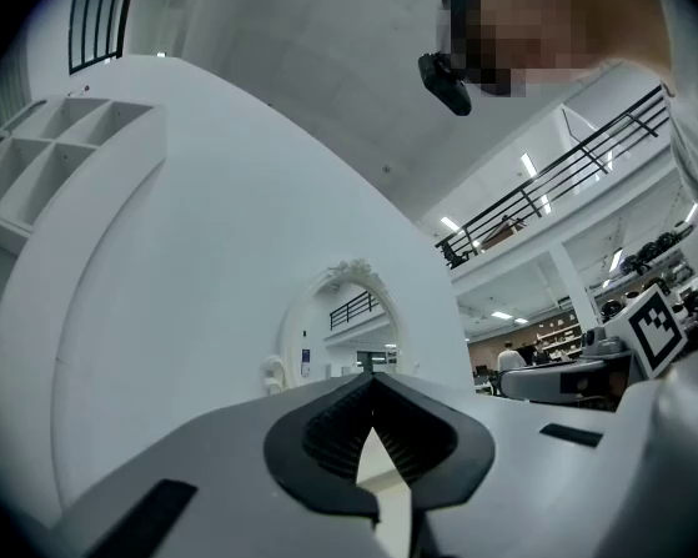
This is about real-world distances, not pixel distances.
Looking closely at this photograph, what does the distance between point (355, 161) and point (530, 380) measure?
4847 mm

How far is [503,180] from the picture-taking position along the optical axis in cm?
359.9

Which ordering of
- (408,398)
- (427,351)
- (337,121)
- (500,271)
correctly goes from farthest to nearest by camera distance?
1. (337,121)
2. (500,271)
3. (427,351)
4. (408,398)

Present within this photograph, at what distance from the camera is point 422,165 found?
386.6 cm

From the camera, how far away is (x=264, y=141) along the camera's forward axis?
0.946 m

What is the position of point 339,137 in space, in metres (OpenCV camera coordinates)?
(-0.284, -3.156, 3.651)

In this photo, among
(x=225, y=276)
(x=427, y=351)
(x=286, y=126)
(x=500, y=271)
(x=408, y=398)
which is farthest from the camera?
(x=500, y=271)

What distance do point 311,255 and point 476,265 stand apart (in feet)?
10.590

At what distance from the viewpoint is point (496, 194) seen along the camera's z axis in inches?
153.88

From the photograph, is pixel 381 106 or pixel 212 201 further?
pixel 381 106

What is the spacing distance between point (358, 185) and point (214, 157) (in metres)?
0.904

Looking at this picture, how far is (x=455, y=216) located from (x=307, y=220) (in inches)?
210.98

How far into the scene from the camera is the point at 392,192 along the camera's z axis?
454.7 cm

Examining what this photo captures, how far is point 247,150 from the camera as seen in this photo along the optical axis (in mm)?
849

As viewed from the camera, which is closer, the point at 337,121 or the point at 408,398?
the point at 408,398

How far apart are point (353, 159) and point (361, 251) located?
13.219 feet

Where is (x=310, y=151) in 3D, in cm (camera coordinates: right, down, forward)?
(-27.9, -86.7, 114.2)

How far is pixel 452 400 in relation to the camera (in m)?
0.067

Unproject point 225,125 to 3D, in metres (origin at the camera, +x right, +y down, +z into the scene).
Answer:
(-0.754, -0.898, 0.836)

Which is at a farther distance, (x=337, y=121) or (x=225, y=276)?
(x=337, y=121)

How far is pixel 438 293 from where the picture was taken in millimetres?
1172

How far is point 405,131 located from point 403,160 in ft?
2.181

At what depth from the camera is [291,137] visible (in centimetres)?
110.4
